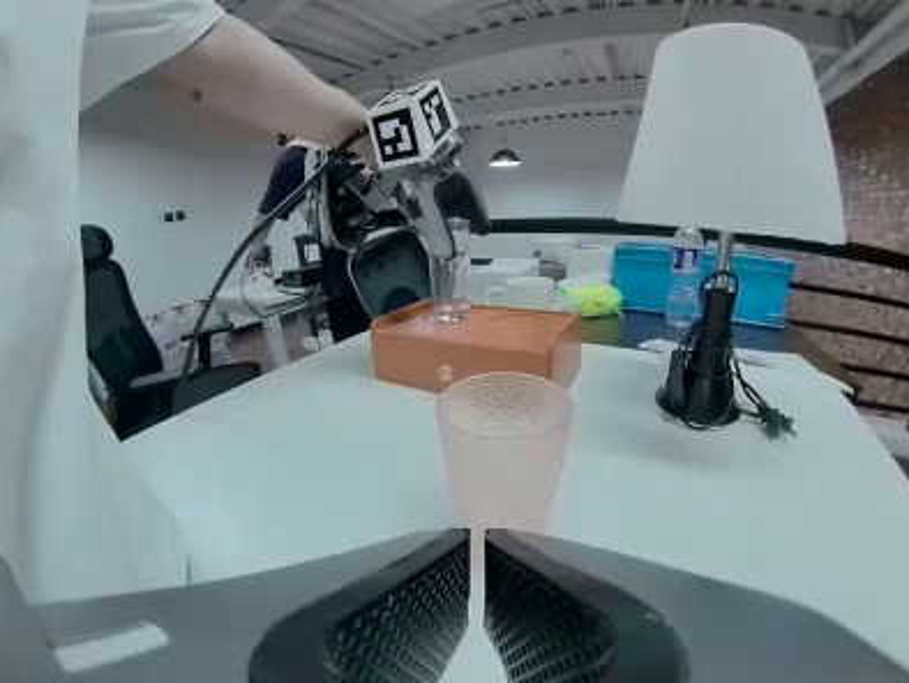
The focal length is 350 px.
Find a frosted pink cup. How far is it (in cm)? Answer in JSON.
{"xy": [504, 446], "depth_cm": 16.0}
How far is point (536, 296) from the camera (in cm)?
59.9
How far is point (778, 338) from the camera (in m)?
0.568
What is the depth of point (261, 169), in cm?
340.8
